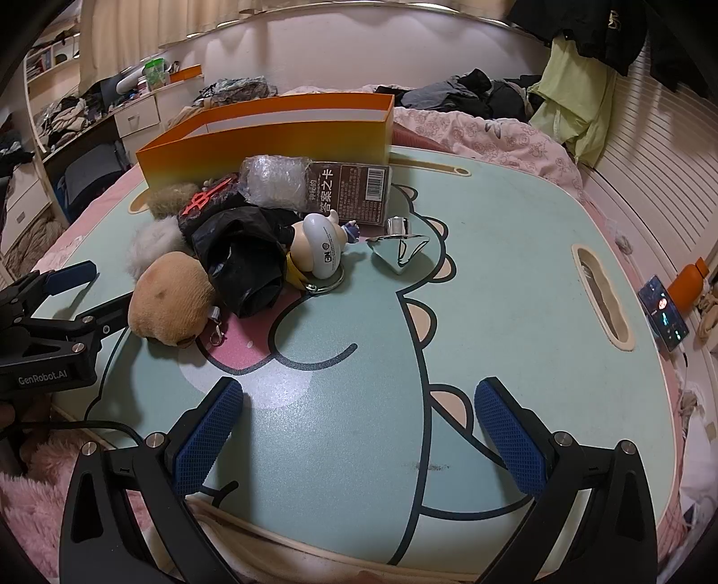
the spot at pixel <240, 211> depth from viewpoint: 13 centimeters
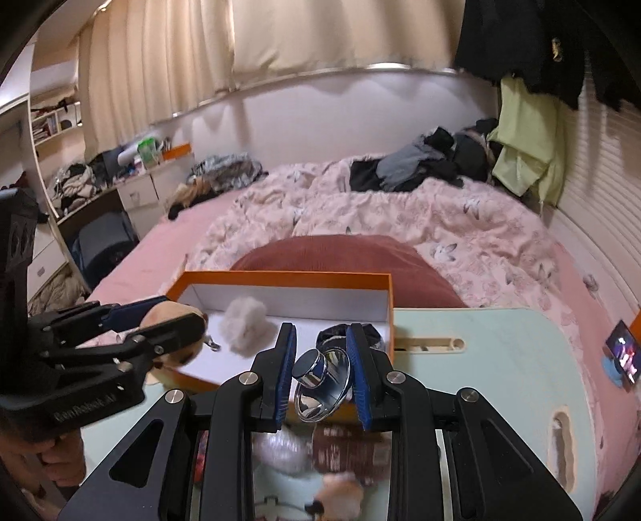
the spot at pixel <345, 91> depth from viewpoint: 97 centimeters
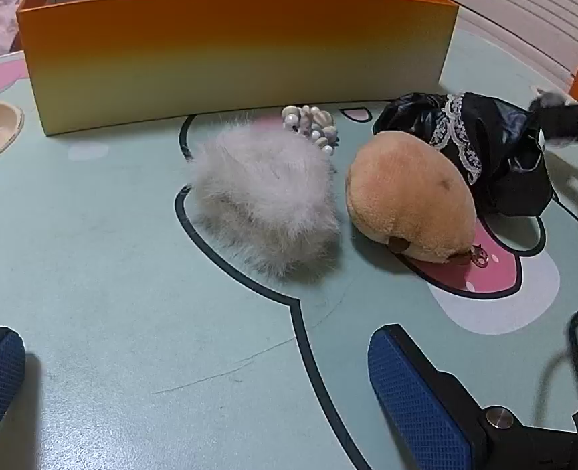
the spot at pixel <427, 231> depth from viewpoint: 15 centimeters
